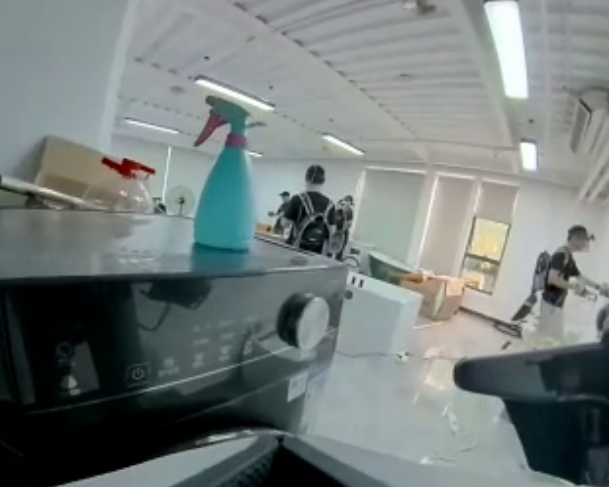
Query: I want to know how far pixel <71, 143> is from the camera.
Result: Around 45.7 inches.
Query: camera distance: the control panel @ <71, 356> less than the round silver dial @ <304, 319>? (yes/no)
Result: Yes.
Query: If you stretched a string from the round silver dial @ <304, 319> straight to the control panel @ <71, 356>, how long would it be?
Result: Around 8.9 inches.
